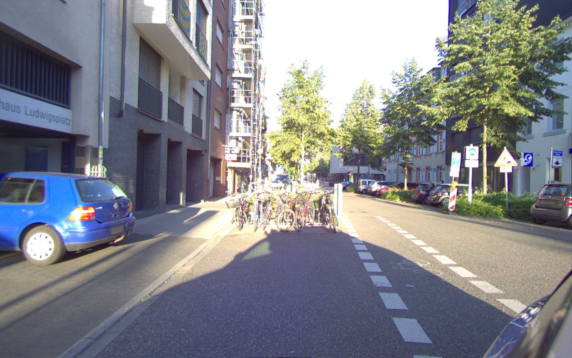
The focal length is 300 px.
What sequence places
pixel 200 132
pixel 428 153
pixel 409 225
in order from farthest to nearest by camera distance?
pixel 428 153 → pixel 200 132 → pixel 409 225

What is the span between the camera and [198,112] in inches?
621

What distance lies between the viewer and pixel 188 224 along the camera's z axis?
29.0 feet

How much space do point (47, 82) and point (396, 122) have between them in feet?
80.1

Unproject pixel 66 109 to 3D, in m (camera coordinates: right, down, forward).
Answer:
(-4.74, -1.39, 6.49)

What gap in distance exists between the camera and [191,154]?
16656 millimetres

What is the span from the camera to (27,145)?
24.1ft

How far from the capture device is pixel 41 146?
7.28 meters

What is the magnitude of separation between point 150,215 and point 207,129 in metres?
7.40

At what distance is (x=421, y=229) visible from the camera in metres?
8.64

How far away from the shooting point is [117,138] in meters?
8.20

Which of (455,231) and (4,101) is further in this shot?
(455,231)

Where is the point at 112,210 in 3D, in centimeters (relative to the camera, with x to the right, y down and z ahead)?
(-301, 60, 523)

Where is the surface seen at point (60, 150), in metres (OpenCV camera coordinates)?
(-5.49, -0.60, 7.32)

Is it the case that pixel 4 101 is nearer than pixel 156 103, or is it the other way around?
pixel 4 101

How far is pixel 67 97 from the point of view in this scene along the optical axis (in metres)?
6.75

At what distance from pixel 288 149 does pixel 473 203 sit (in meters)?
8.96

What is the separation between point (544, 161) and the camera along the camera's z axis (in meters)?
17.8

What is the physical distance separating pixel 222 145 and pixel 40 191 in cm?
1605

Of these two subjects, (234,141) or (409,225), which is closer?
(409,225)

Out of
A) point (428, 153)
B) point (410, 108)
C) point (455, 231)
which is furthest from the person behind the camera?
point (428, 153)

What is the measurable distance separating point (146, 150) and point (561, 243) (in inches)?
488

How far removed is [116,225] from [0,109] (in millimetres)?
2697
